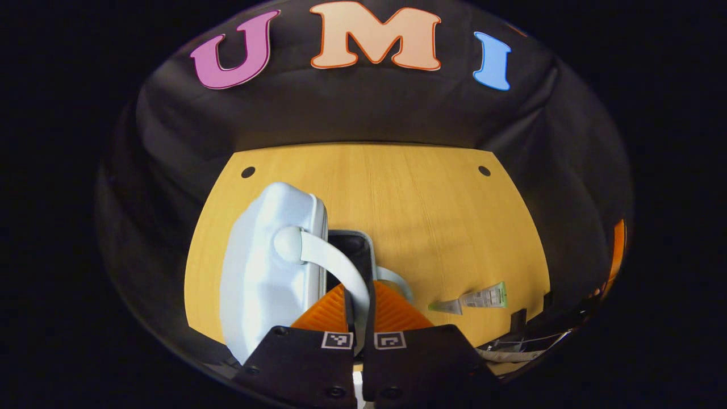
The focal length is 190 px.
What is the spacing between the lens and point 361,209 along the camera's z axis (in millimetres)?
387

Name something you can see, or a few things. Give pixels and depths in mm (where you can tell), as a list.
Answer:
- pale blue hard-shell suitcase [267,272]
- green cap [433,307]: 269 mm
- wooden table [409,199]: 406 mm

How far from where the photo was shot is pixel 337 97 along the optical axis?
0.359 meters

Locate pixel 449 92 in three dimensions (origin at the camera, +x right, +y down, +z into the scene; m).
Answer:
(0.219, -0.332, 0.330)

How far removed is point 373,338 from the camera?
0.063 meters

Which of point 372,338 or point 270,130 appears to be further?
point 270,130

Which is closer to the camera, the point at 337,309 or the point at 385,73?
the point at 337,309

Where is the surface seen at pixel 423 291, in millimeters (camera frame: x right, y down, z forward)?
(112, 175, 290)

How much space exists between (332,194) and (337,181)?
0.044 m

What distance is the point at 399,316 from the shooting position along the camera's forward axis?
8.7cm

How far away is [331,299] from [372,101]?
456 millimetres

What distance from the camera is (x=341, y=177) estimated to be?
43.6 cm

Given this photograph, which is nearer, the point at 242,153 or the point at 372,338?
the point at 372,338

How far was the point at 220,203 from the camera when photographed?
0.383m

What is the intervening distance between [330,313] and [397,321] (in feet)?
0.130

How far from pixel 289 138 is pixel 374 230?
1.283 ft

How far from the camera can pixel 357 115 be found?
413 mm

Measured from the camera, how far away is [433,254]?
332 millimetres
